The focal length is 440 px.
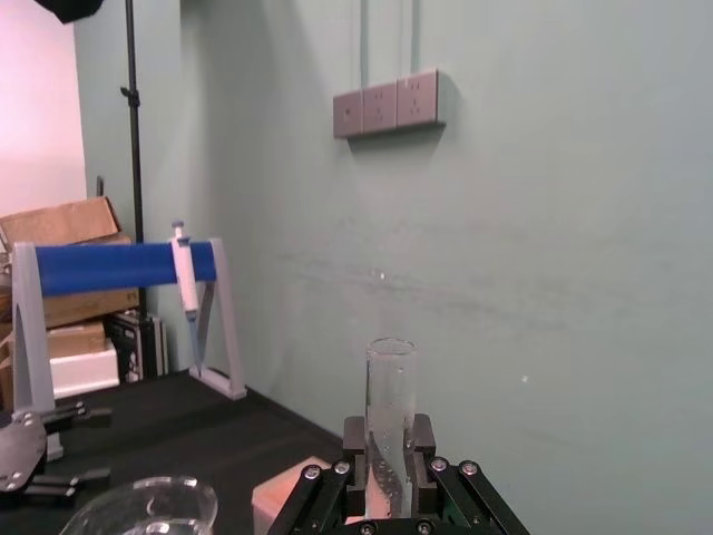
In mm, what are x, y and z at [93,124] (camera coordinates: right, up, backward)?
(-1397, 784, -2266)

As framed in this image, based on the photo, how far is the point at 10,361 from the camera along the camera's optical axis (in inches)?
59.43

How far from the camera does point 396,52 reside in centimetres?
85.4

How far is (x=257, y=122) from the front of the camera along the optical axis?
1205 mm

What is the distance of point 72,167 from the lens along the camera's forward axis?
238.9 cm

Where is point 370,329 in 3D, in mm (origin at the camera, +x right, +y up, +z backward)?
(21, -121, -971)

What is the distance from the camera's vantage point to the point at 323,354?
3.593ft

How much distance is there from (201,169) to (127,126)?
2.495ft

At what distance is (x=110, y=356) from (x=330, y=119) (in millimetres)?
1281

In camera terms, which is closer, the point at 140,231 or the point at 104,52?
the point at 140,231

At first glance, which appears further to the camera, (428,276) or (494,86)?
(428,276)

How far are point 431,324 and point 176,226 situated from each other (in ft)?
1.612

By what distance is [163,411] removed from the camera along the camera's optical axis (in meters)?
0.713

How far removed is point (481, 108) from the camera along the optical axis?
73.9 cm

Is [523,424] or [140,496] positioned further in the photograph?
[523,424]

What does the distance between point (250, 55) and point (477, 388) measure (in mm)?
1045

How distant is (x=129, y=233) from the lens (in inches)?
79.41
